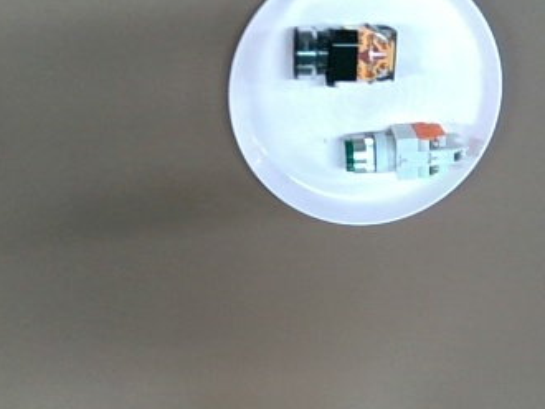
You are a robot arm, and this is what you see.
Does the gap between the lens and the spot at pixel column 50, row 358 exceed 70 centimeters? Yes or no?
No
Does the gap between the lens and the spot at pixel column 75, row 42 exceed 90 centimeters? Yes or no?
No
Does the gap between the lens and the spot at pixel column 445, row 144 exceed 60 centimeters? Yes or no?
No
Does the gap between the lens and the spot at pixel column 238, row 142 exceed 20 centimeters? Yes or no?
Yes
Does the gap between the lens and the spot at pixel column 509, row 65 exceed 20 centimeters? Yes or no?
Yes
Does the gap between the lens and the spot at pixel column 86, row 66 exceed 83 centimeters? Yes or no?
No
